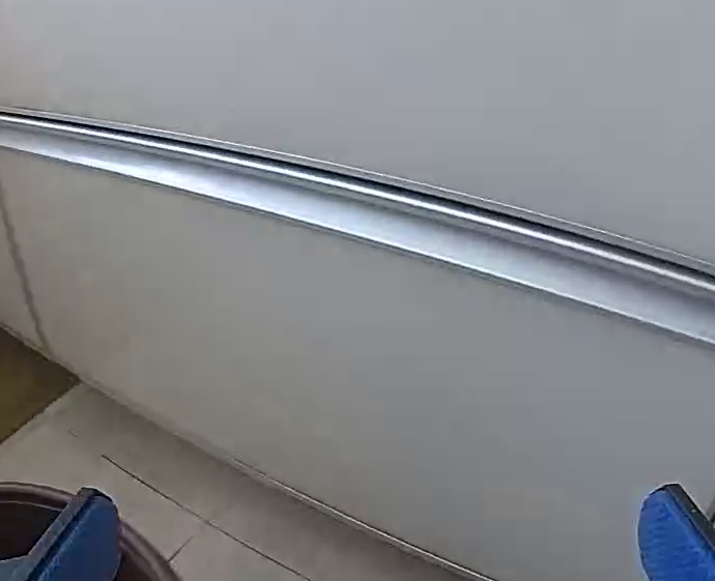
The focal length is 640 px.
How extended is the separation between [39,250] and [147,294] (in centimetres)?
18.2

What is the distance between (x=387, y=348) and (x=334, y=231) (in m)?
0.085

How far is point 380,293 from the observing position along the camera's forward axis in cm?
39.6

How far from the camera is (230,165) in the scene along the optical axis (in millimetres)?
410

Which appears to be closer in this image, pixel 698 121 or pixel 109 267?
pixel 698 121

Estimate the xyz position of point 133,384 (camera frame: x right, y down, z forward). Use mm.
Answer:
(-238, 98, 644)

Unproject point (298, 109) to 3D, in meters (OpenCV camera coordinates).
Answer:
(-0.035, -0.106, 0.363)

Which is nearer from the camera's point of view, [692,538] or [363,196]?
[692,538]

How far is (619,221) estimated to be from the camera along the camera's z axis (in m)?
0.292

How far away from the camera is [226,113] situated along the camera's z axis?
0.394 meters

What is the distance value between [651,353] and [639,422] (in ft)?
0.157

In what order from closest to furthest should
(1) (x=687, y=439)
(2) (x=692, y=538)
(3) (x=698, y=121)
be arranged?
(2) (x=692, y=538) < (3) (x=698, y=121) < (1) (x=687, y=439)

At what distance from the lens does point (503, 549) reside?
0.455m

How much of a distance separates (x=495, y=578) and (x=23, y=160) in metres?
0.581

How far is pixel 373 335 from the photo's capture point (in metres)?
0.416

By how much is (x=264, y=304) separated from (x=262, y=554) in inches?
11.62

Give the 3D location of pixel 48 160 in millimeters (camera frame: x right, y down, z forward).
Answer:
(-285, -122, 533)

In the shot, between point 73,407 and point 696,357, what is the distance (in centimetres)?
74.7

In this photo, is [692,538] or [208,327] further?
[208,327]

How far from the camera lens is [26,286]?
68.7 cm

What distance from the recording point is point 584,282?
0.318 meters

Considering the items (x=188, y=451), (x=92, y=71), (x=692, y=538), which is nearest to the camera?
(x=692, y=538)

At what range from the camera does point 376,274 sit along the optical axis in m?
0.390
